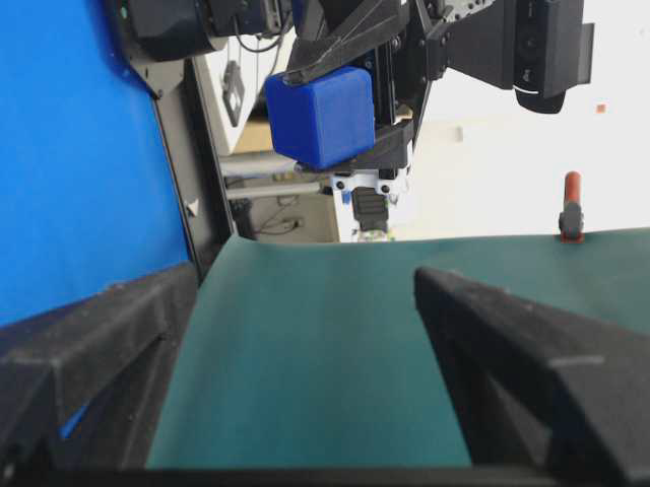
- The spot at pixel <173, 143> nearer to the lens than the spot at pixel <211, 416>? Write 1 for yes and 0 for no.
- 0
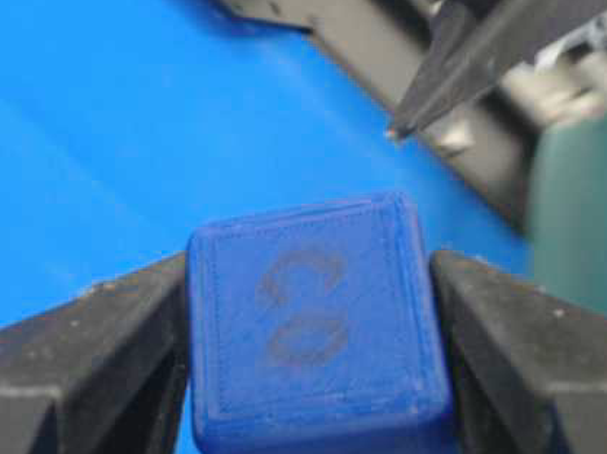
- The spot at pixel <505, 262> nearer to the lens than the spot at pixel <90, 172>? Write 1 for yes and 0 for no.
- 0
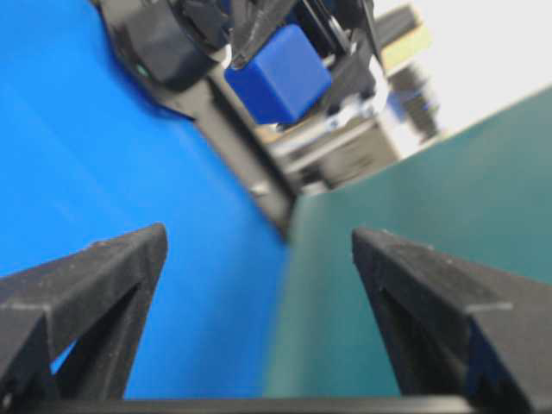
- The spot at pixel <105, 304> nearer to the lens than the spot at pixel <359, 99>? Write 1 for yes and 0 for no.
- 1
